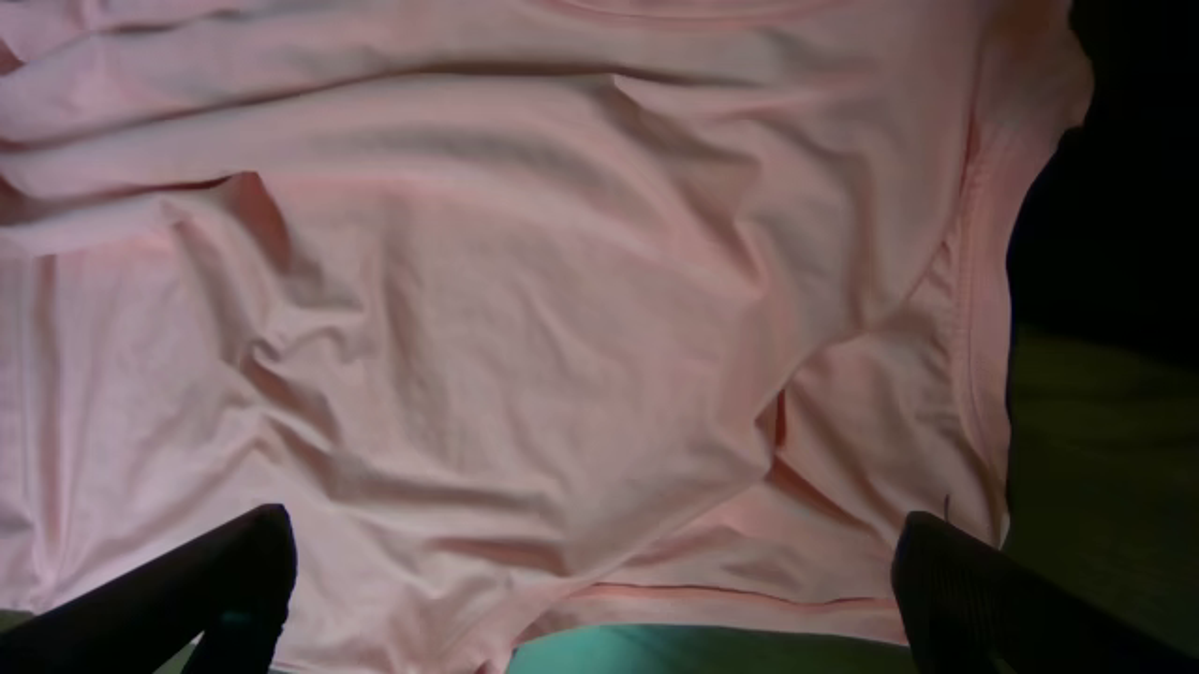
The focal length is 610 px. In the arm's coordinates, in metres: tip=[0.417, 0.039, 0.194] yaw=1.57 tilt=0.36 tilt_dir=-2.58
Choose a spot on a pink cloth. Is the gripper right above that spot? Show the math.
Pink cloth: pixel (443, 249)
Spot straight below the gripper: (679, 353)
Error right in the image ≈ -0.121 m
Error up in the image ≈ 0.050 m
Image right, in the arm's axes = (cos(yaw), sin(yaw)) = (cos(1.57), sin(1.57)) = (0.001, 1.000)
Image up, in the arm's axes = (-sin(yaw), cos(yaw)) = (-1.000, 0.001)
Move = error right × image right + error up × image up = -0.121 × (0.001, 1.000) + 0.050 × (-1.000, 0.001) = (-0.050, -0.121) m
Goal = tip + move = (0.417, 0.039) + (-0.050, -0.121) = (0.367, -0.082) m
Distance to move = √((-0.050)² + (-0.121)²) = 0.131 m
Lined up (within 0.02 m)? 0.131 ≥ 0.02, so no
